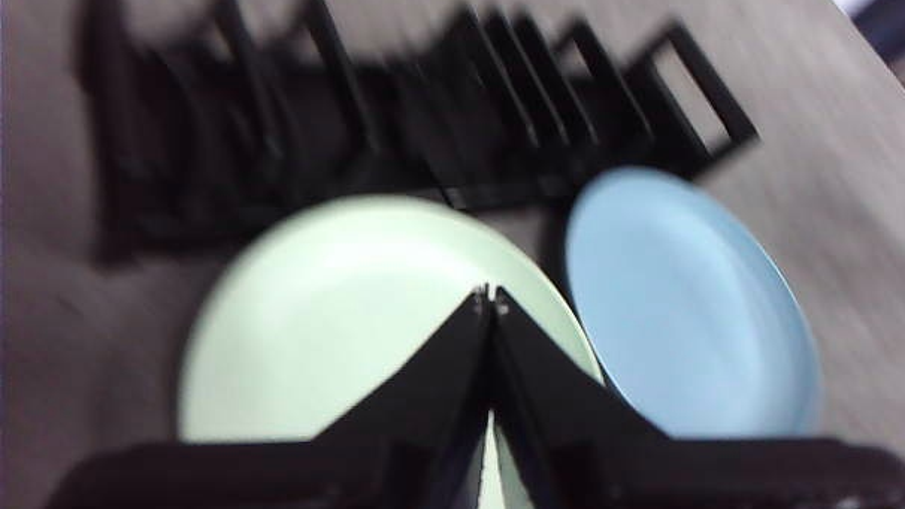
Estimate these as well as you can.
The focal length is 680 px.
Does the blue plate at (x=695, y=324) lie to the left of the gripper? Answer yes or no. no
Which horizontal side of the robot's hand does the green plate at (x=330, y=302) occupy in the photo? left
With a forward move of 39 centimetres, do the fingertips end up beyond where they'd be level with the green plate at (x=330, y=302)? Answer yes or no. yes
